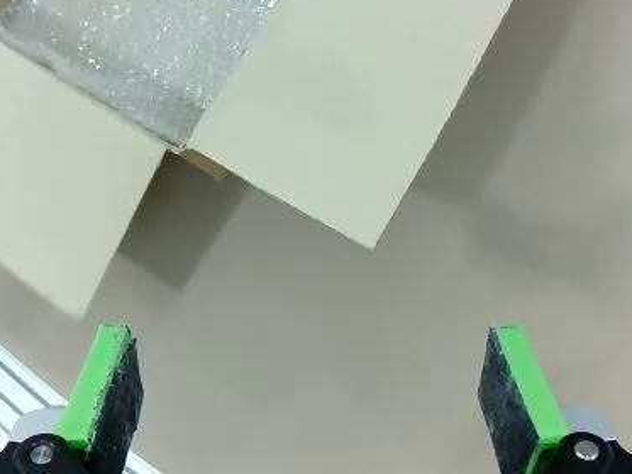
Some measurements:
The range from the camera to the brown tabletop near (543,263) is 42 cm.
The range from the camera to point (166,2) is 45 cm.
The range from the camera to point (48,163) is 36 cm.
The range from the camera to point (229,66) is 44 cm.
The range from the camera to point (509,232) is 42 cm.
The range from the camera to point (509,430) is 12 cm.
